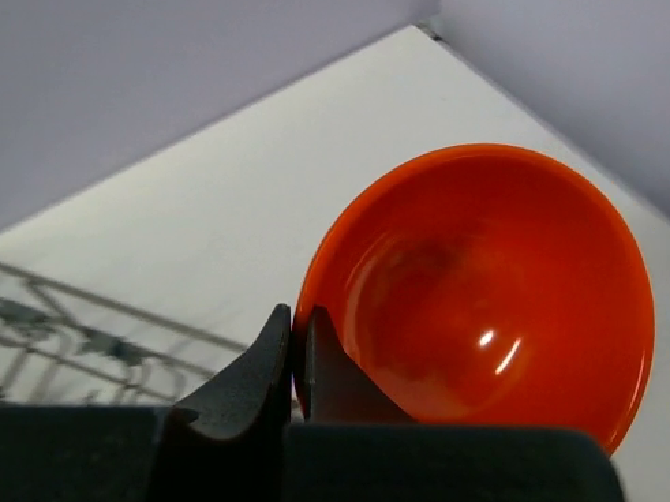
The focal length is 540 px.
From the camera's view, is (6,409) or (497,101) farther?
(497,101)

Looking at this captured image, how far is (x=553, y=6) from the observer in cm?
50.7

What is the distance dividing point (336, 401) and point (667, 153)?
51.6cm

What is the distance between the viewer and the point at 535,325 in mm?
188

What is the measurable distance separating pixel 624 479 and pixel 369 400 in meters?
0.374

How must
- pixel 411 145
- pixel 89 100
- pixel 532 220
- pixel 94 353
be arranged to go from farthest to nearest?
pixel 411 145 → pixel 89 100 → pixel 94 353 → pixel 532 220

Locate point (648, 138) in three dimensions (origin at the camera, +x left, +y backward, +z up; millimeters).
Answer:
(-289, -493, 104)

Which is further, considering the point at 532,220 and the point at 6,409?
the point at 532,220

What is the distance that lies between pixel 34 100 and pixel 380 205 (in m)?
0.389

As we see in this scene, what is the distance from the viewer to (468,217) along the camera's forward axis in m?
0.178

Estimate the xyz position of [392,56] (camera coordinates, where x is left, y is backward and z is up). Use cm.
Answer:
(-6.3, -59.4, 21.6)

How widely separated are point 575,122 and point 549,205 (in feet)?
1.468

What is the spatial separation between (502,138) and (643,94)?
0.124m

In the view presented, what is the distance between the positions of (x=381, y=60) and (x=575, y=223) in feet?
1.551

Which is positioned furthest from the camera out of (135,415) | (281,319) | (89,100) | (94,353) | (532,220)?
(89,100)

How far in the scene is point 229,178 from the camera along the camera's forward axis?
1.688 feet

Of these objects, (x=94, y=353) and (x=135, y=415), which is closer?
(x=135, y=415)

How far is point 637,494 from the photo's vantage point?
0.365m

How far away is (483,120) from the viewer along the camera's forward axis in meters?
0.542

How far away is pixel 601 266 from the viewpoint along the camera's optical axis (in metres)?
0.166

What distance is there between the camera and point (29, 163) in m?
0.459

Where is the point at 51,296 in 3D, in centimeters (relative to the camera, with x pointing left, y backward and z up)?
(24.5, -45.3, -3.9)

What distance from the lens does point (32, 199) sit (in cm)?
48.6
